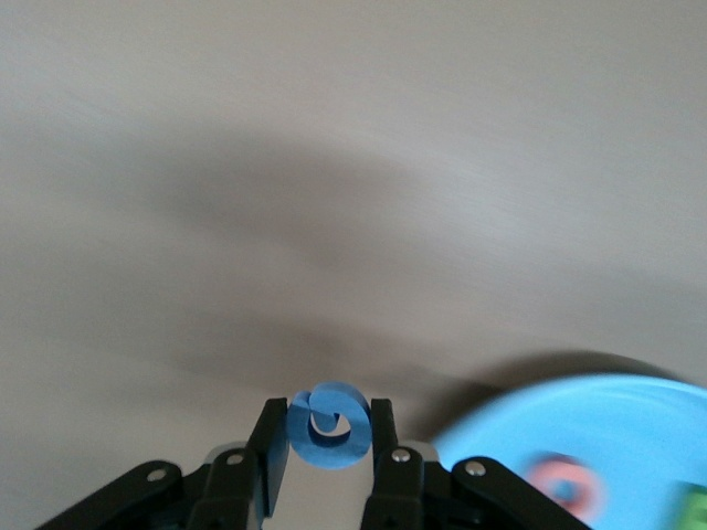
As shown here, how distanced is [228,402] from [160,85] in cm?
14.8

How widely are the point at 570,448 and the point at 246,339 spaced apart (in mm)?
161

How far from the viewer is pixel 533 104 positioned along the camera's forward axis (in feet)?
0.593

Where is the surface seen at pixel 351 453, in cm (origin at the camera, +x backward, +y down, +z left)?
(-14.7, 6.4, 0.2)

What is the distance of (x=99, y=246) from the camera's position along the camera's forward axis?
7.71 inches

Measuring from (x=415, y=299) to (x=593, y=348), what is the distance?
86 mm

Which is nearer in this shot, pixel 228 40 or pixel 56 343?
pixel 228 40

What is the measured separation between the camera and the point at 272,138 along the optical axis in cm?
18.6

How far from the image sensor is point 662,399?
187mm

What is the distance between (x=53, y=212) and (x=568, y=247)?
23.4 centimetres

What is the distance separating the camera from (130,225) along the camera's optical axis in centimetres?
19.4

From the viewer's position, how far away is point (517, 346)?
198 mm

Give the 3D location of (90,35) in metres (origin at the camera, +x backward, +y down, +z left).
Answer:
(-0.181, -0.099, 0.114)

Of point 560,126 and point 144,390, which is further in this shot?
point 144,390

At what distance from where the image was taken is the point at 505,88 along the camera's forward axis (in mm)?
180

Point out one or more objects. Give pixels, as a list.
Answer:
- green letter (694, 510)

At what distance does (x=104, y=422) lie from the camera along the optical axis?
210 mm

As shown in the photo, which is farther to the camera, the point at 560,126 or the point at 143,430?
the point at 143,430
